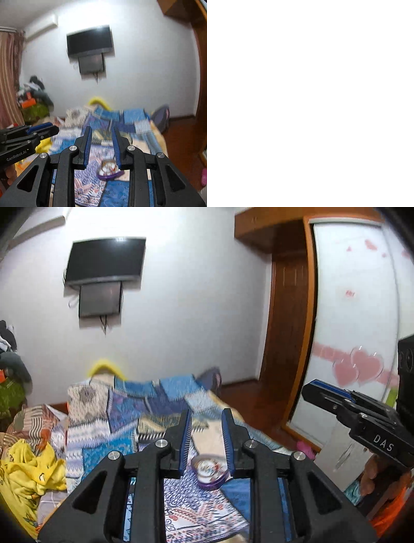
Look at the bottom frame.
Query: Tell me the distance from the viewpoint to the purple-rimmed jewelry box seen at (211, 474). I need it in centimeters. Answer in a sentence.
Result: From the lens, the purple-rimmed jewelry box seen at (211, 474) is about 32.2 cm away.
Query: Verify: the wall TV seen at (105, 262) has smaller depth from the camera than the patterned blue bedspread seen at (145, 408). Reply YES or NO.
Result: NO
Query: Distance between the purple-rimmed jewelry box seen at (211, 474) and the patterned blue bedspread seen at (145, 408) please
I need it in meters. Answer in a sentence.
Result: The direct distance between the purple-rimmed jewelry box seen at (211, 474) and the patterned blue bedspread seen at (145, 408) works out to 0.501 m.
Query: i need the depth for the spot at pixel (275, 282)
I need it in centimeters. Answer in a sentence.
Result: The spot at pixel (275, 282) appears at a camera distance of 182.3 cm.
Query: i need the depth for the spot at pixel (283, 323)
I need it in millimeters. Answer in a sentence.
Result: Measured from the camera, the spot at pixel (283, 323) is 1866 mm away.
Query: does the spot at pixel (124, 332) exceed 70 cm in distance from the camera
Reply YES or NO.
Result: YES
